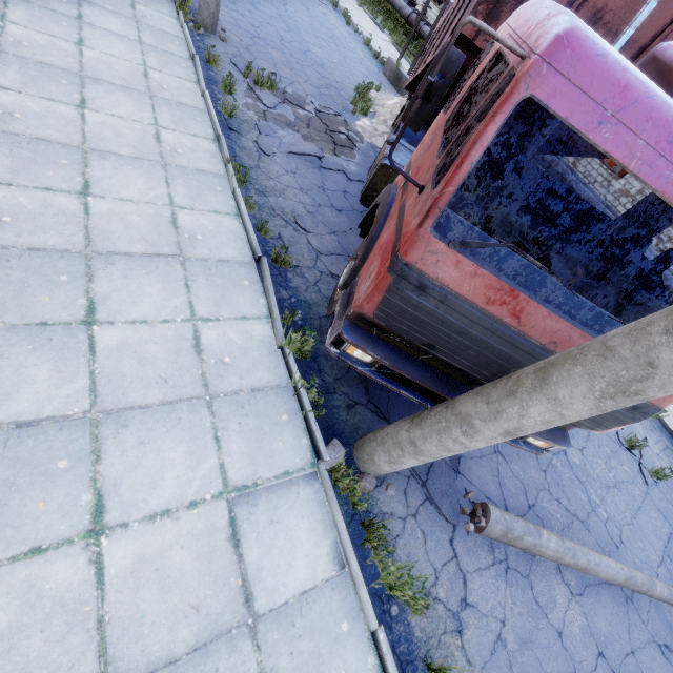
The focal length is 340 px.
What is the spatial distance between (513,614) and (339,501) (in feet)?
7.94

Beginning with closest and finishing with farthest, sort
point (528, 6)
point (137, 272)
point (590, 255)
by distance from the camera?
point (528, 6)
point (590, 255)
point (137, 272)

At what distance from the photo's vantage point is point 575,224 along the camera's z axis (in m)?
4.22

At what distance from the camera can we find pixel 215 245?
4.84 m

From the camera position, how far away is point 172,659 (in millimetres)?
2469

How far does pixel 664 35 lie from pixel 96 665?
320 inches

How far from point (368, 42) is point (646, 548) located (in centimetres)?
2011

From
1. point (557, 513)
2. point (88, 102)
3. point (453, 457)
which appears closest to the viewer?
point (453, 457)

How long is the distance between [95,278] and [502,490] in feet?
19.2

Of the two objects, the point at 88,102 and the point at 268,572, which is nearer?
the point at 268,572

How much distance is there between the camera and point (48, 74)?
5238mm

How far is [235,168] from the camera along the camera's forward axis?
589cm

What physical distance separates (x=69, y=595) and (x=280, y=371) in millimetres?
2576

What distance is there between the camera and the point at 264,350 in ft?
13.9

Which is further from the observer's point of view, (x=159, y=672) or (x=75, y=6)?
(x=75, y=6)

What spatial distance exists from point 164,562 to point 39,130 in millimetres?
5618

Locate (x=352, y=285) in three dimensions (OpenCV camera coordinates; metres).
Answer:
(0.17, -0.54, 3.56)

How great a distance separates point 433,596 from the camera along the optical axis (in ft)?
11.6

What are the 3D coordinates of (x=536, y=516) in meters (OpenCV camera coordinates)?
(2.83, 2.55, 4.75)

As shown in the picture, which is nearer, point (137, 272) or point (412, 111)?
point (412, 111)

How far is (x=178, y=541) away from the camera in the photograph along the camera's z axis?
9.27 ft

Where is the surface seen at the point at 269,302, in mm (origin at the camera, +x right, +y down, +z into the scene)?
(-915, -468, 4609)

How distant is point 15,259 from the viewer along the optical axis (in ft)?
11.5
